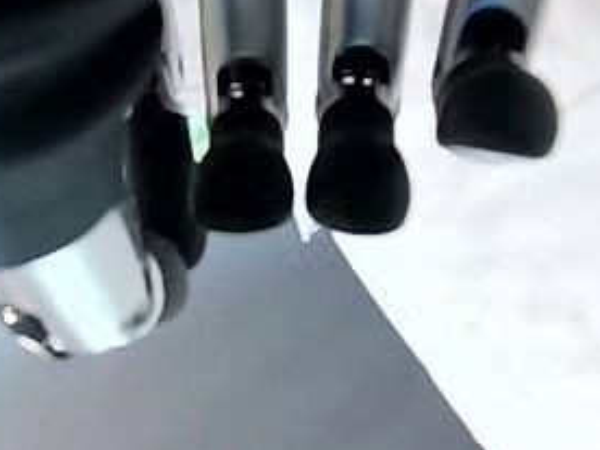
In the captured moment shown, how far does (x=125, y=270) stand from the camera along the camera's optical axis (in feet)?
0.422

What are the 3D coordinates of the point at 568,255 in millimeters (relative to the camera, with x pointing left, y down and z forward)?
(-153, 17, 405)

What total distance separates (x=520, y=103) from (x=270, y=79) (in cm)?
5.3

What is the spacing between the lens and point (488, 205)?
45.3cm

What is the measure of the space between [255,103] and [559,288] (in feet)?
1.177

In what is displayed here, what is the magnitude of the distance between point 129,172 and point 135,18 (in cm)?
5.0

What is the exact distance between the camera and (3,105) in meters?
0.078

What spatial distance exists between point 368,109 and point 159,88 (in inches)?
2.27

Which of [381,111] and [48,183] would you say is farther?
[381,111]

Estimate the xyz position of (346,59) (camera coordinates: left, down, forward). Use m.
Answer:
(-0.010, -0.034, 0.142)

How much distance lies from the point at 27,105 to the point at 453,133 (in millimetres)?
70

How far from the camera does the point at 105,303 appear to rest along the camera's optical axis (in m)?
0.131

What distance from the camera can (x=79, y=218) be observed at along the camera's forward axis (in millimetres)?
106

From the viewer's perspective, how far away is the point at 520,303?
0.525 metres

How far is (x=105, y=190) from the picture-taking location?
10.6 cm

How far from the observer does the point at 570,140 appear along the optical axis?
31.8 centimetres

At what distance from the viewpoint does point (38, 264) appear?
109 mm

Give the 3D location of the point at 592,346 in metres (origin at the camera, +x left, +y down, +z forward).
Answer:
(-0.189, 0.079, 0.463)
